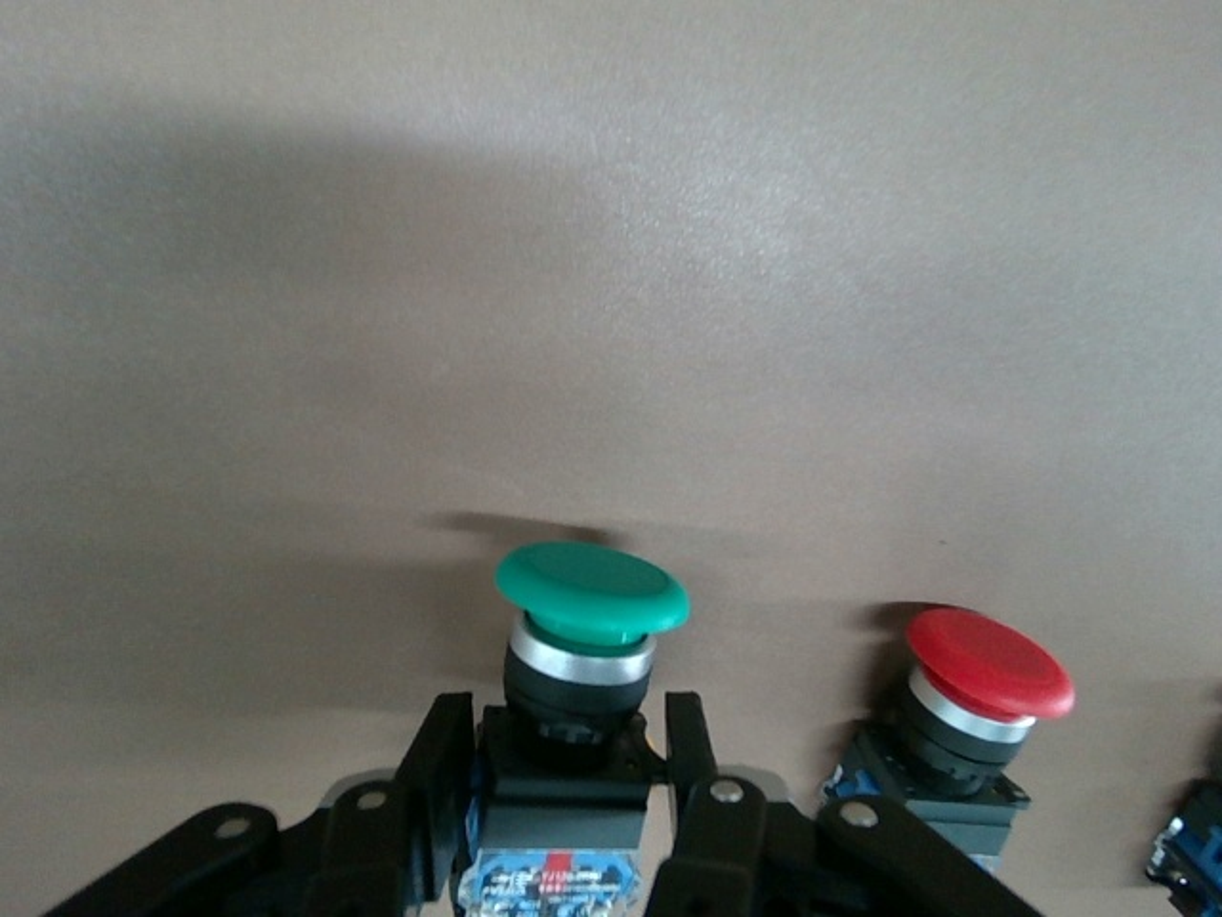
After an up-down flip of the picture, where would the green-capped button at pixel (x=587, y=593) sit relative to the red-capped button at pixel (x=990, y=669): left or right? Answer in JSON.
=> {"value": "left"}
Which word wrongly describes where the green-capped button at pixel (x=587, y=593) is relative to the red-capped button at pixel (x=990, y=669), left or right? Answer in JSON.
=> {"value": "right"}
